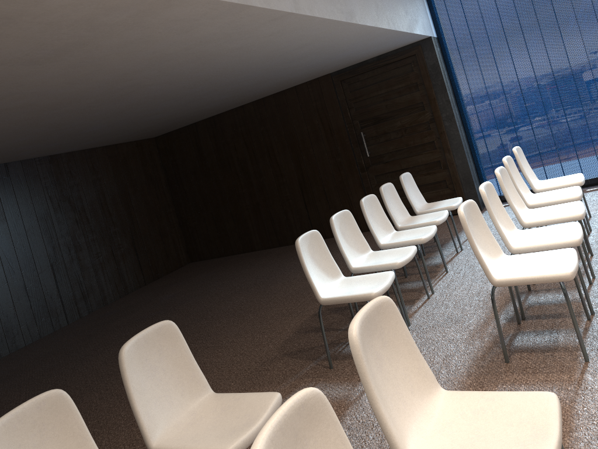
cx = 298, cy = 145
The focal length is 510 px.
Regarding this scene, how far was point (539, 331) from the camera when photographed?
10.5 feet

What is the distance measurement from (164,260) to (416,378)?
7.84 m

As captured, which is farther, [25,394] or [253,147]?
[253,147]

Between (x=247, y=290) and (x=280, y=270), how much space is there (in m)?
0.69

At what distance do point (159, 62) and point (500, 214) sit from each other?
9.28 feet

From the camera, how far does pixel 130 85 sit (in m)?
4.51

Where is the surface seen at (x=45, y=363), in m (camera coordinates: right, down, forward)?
(-2.82, 2.42, 5.68)

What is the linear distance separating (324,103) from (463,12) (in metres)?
2.34

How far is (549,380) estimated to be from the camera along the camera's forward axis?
2.65 m

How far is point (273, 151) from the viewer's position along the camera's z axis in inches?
331

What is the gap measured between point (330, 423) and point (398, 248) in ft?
9.79

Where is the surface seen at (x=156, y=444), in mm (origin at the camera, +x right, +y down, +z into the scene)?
(-605, 1268, 2176)

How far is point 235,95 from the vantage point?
23.5ft

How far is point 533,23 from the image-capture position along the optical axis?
6507 mm

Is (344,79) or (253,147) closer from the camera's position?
(344,79)

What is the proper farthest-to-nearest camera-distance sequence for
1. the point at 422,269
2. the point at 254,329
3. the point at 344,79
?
1. the point at 344,79
2. the point at 422,269
3. the point at 254,329

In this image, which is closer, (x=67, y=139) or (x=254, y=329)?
(x=254, y=329)

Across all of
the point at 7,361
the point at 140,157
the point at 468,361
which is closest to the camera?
the point at 468,361

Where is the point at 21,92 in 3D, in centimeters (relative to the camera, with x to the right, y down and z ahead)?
(-201, -38, 370)

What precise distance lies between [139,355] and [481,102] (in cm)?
581

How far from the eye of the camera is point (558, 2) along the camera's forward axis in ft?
20.8

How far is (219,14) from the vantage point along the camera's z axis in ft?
10.6

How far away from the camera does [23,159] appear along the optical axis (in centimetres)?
734
